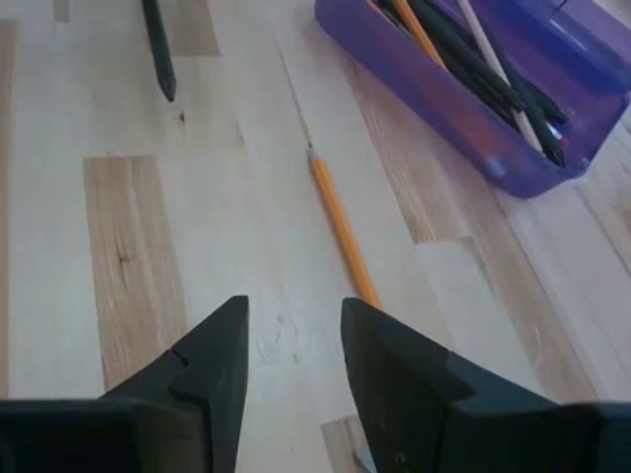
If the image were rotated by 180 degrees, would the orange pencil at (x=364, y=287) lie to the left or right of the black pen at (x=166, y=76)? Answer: Left
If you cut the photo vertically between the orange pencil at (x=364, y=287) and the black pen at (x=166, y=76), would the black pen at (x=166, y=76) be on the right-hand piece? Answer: No
